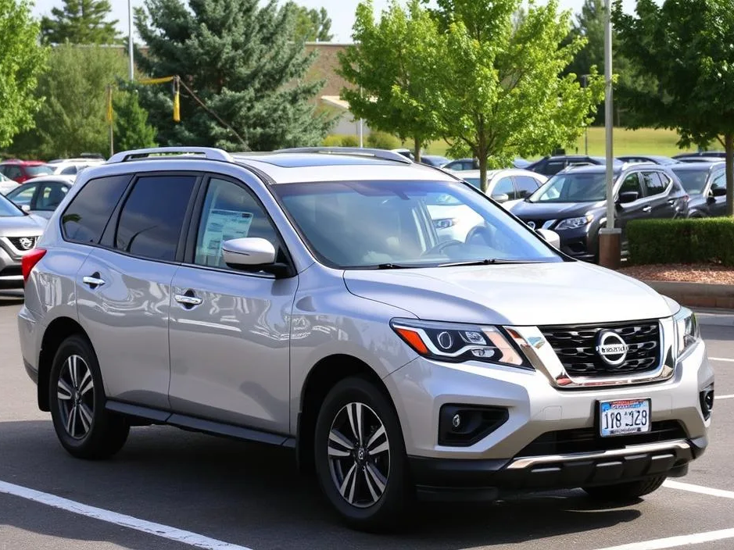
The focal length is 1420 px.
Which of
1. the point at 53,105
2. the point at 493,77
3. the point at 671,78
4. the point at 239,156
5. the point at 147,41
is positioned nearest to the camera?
the point at 239,156

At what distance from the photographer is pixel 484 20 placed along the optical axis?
89.9 feet

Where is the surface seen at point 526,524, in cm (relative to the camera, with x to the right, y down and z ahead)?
(77, 120, 685)

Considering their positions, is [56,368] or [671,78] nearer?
[56,368]

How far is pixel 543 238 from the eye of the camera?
806 centimetres

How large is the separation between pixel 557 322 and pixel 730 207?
16359mm

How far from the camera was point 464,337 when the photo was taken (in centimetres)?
622

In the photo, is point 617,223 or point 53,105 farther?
point 53,105

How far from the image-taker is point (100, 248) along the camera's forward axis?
341 inches

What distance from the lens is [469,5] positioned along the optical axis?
27504 millimetres

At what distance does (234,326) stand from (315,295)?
620 millimetres

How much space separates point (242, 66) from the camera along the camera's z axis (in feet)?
164

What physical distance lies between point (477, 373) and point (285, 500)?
1.79 metres

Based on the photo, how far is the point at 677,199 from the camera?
24.4 metres

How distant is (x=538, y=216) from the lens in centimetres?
2269

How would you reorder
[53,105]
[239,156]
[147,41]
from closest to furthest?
[239,156] < [147,41] < [53,105]

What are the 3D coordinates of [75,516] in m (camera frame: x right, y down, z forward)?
(-1.46, 1.21, 7.10)

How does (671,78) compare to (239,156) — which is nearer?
(239,156)

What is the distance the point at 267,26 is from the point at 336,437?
45.1m

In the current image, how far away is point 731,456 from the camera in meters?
8.60

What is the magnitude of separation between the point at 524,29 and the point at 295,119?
24118 mm

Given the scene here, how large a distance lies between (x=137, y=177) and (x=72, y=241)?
725 millimetres

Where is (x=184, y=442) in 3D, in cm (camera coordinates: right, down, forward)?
(-120, 110, 933)
